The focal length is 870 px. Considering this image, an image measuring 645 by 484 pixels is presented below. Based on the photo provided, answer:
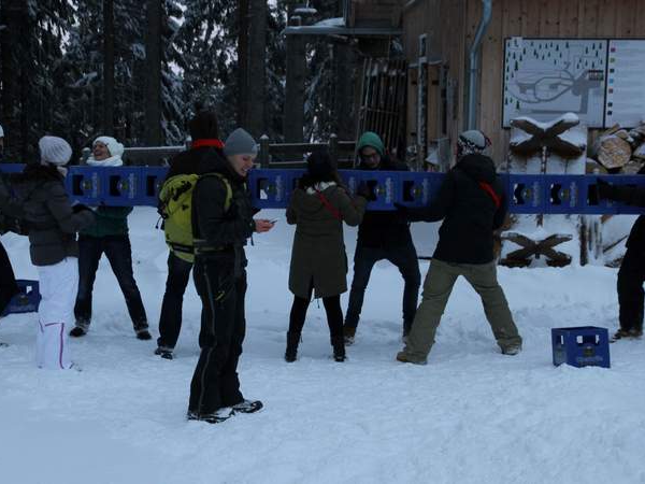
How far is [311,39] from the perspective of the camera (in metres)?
30.9

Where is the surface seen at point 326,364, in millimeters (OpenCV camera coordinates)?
(30, 962, 6895)

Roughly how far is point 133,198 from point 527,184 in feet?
11.6

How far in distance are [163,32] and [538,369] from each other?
27393 millimetres

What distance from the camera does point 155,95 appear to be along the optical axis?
24.7 metres

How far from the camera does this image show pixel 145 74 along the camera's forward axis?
25.5 meters

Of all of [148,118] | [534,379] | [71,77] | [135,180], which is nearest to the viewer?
[534,379]

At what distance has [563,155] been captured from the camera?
11.6 m

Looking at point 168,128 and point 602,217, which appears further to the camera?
point 168,128

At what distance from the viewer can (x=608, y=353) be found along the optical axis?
21.5ft

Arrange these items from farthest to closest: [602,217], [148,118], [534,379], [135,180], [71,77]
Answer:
[71,77]
[148,118]
[602,217]
[135,180]
[534,379]

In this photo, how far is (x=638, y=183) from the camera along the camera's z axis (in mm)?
7585

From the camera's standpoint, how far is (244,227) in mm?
5089

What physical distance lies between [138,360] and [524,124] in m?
6.78

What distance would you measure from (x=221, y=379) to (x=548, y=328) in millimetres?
3749

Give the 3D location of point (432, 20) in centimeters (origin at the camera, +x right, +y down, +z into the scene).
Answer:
(195, -391, 1549)

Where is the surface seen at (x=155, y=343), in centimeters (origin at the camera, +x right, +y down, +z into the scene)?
(-143, 87, 749)

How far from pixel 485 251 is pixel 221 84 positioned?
98.0ft

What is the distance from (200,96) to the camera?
34988mm

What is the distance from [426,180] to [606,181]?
1.61 metres

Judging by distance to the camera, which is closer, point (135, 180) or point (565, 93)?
point (135, 180)

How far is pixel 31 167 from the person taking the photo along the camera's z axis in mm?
6284

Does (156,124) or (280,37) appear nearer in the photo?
(156,124)
